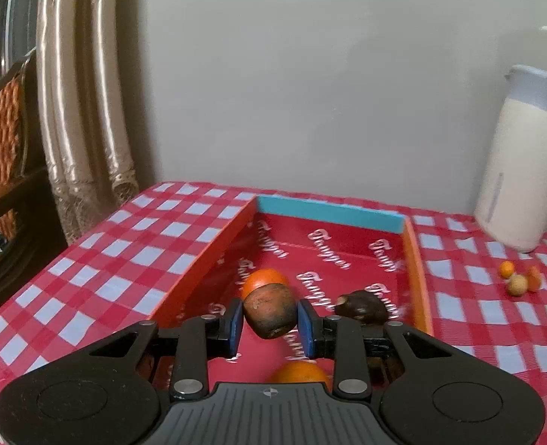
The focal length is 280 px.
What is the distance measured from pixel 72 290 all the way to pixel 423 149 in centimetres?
54.6

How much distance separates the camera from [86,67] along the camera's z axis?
0.417 m

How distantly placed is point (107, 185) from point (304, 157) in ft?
1.379

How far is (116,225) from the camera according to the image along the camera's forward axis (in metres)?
0.371

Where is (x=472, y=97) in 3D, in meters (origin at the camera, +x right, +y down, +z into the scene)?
(0.331, -0.214, 0.348)

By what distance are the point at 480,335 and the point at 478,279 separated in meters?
0.092

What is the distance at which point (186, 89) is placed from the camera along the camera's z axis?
1.607 ft

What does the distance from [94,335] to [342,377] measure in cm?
23.3

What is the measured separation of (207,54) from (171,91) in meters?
0.108

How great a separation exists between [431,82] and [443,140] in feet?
0.330

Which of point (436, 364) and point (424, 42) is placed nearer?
point (436, 364)

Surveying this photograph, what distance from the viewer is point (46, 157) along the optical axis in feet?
1.447

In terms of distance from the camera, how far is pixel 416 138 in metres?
0.416

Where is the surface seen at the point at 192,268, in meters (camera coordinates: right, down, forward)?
(-0.060, 0.034, 0.200)

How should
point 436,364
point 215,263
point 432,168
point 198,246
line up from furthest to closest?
point 432,168, point 198,246, point 215,263, point 436,364

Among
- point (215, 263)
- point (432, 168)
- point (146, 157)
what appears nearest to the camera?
point (215, 263)

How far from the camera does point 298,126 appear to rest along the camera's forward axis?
0.470m

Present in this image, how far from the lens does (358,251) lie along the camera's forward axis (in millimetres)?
303

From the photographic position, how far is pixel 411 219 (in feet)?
1.263

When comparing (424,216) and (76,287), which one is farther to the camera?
(424,216)

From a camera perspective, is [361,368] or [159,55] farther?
[159,55]

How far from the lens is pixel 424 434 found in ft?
0.126

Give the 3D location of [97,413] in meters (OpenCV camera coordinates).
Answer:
(-0.038, 0.041, 0.042)
